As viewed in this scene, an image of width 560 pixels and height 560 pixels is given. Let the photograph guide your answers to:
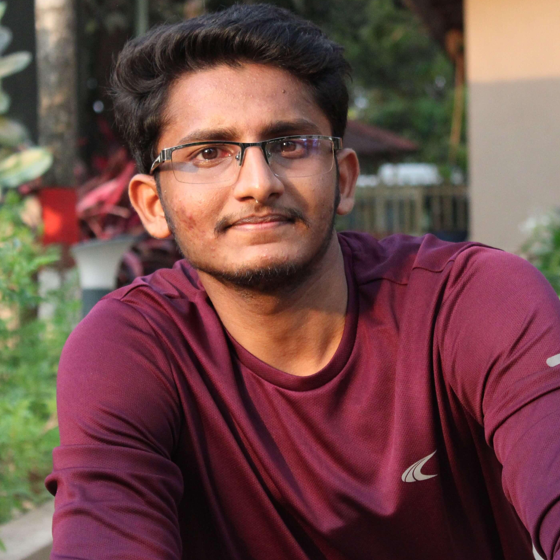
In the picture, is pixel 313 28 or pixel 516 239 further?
pixel 516 239

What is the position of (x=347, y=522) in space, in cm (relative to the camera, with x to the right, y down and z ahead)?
(14, 51, 192)

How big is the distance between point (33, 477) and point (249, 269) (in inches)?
98.4

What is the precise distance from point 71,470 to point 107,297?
0.48 m

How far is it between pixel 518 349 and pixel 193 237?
2.52 ft

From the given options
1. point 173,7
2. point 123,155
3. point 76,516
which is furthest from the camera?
point 173,7

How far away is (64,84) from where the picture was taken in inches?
262

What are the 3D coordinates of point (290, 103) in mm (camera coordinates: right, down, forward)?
(24, -411, 2134)

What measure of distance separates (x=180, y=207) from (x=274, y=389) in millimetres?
475

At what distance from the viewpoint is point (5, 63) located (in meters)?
5.20

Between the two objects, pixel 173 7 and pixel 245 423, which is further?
pixel 173 7

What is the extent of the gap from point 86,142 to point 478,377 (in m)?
10.8

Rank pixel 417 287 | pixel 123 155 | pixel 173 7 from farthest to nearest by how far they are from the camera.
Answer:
1. pixel 173 7
2. pixel 123 155
3. pixel 417 287

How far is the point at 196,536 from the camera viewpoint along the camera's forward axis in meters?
2.02

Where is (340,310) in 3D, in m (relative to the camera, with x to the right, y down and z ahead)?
(0.14, 0.07, 2.17)

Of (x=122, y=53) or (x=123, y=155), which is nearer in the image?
(x=122, y=53)

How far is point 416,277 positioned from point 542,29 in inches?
304

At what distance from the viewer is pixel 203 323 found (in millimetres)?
2151

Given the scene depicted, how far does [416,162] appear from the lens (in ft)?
95.3

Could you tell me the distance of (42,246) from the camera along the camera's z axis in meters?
5.72

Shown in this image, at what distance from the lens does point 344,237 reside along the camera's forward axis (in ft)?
7.94

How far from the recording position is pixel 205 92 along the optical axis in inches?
83.7

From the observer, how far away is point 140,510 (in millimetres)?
1772
